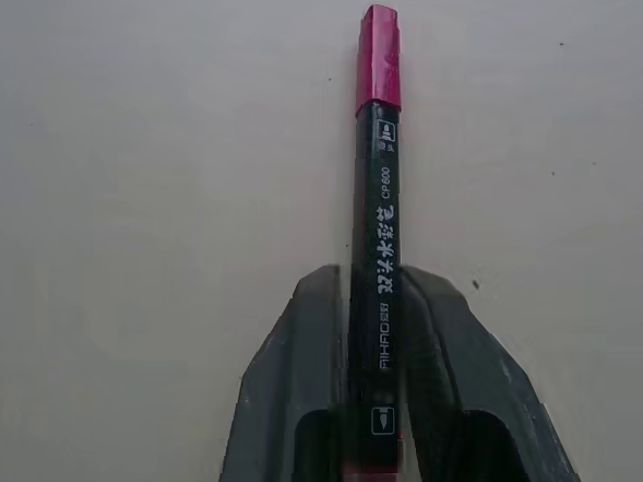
Locate a marker with one point.
(x=379, y=247)
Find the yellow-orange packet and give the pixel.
not in frame
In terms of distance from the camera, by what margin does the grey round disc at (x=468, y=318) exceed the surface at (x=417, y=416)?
no grey round disc in this image
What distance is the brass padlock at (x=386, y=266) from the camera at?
no brass padlock in view
i need the depth for the surface at (x=453, y=208)
roughly 11.4 cm
Along the viewing direction, how far away is the surface at (x=381, y=465)?
roughly 8.7 cm
